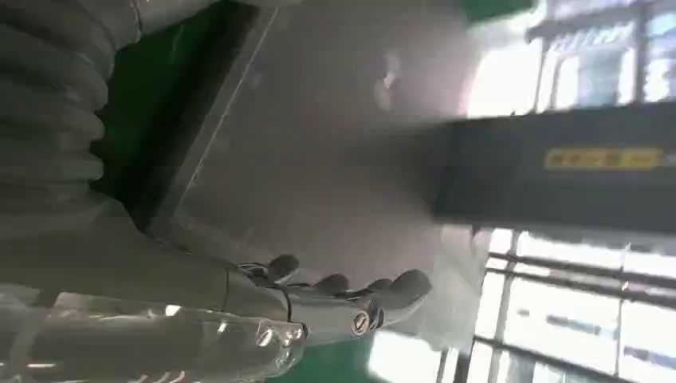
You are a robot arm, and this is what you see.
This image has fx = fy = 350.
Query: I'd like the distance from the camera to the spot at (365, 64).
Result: 11.4 inches.
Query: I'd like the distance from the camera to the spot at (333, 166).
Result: 10.6 inches.
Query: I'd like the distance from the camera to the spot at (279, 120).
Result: 8.9 inches.
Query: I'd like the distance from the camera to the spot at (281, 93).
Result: 8.9 inches.
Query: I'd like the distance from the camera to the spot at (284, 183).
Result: 9.2 inches.
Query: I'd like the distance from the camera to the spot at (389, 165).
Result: 13.0 inches.
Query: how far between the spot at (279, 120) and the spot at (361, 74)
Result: 3.8 inches.
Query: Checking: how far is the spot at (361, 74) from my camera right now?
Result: 11.2 inches.
